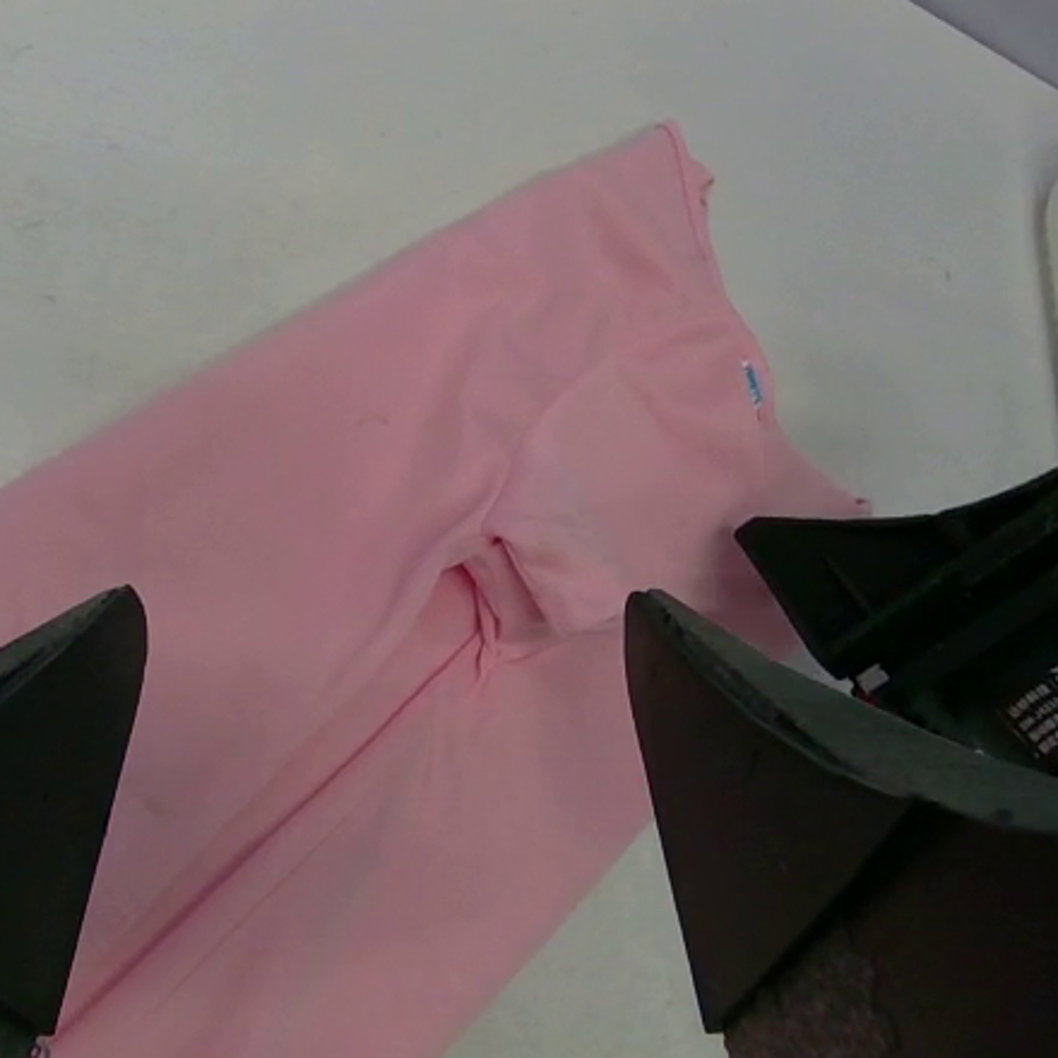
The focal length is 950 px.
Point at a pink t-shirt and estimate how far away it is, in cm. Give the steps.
Position in the image: (376, 513)
Endpoints: (141, 409), (488, 1000)
Apparent size = √((488 − 141)² + (1000 − 409)²) = 685 px
Actual size ≈ 23.4 cm
Distance = focal length × actual size ÷ apparent size = 950 × 23.4 ÷ 685 = 32.5 cm
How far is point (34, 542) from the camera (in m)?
0.277
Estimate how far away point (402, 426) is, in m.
0.346
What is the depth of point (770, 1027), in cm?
9.0
